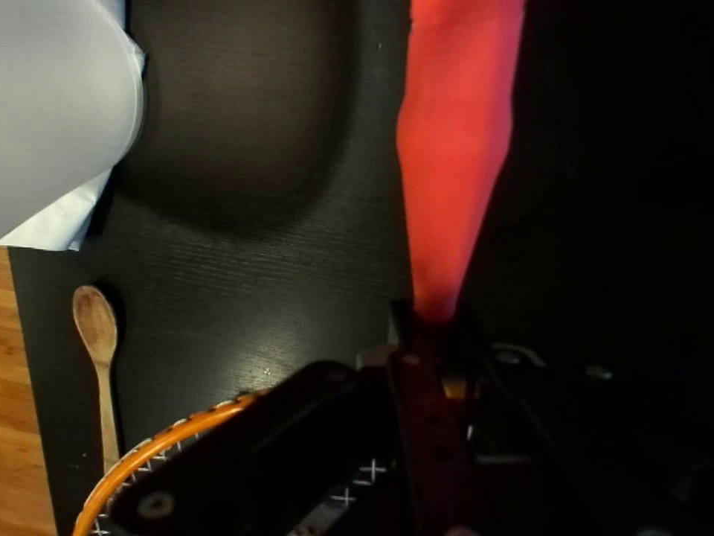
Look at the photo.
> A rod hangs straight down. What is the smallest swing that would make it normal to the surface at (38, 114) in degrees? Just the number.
80
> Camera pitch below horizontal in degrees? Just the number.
66
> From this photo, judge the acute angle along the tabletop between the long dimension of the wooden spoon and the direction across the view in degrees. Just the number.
89
